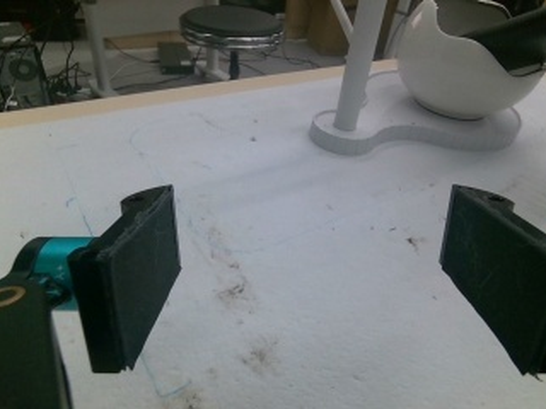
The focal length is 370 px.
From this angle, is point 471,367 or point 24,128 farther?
point 24,128

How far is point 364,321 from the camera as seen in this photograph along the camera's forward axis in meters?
0.188

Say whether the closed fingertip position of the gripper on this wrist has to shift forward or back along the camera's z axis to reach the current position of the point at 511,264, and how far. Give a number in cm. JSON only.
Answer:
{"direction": "back", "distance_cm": 3.5}

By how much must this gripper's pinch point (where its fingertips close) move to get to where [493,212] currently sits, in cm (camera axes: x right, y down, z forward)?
(4.1, -0.6, -2.8)

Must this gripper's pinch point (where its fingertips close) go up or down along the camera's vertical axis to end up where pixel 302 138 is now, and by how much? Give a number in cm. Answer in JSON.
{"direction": "up", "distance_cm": 6.6}

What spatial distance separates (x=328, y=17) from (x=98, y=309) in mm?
2698

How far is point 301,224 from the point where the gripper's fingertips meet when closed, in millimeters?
129

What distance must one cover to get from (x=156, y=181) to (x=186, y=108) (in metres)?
0.120

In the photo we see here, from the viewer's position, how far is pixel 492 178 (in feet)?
1.017

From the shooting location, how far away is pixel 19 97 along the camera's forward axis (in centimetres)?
132.3

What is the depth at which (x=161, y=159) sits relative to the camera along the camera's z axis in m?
0.285

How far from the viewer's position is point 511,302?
0.256ft

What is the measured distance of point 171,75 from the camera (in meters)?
2.028

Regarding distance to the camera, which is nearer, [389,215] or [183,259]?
[183,259]

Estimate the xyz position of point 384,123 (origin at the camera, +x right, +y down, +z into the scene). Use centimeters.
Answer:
(10.3, -7.5, 34.1)

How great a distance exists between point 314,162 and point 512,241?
228 millimetres

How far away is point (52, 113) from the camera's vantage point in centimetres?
32.5

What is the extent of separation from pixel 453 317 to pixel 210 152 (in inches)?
8.11

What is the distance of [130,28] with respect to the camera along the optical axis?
5.398 feet

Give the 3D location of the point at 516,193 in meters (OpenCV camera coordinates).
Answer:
(0.197, -0.009, 0.295)

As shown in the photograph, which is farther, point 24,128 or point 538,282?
point 24,128

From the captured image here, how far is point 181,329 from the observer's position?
0.574 ft

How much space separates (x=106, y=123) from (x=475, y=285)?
0.310 meters

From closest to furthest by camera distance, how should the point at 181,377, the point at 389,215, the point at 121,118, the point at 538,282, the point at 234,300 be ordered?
the point at 538,282, the point at 181,377, the point at 234,300, the point at 389,215, the point at 121,118

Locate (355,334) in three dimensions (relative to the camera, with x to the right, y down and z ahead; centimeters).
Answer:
(4.1, 6.4, 18.1)

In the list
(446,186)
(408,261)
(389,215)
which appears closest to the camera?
(408,261)

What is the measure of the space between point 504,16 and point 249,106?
0.273 m
